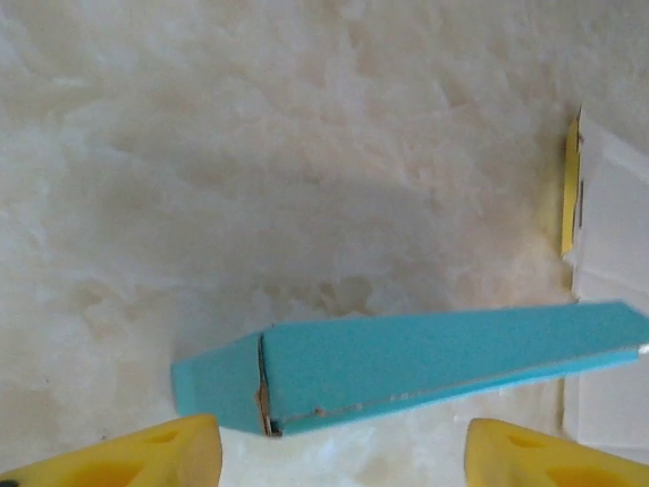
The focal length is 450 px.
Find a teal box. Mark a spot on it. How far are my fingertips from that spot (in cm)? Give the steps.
Where the fingertips would meet: at (343, 439), depth ≈ 9.4 cm
Teal box: at (291, 379), depth ≈ 12.6 cm
Ahead = object depth - fingertip depth = 12.6 - 9.4 = 3.2 cm
Right of the fingertips ≈ -1.4 cm
Down from the fingertips ≈ -0.5 cm
Distance = sqrt(ahead^2 + right^2 + down^2) = sqrt(3.2^2 + (-1.4)^2 + (-0.5)^2) = 3.5 cm
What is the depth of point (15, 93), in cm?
20.8
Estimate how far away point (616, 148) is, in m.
0.481
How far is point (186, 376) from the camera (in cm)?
21.0
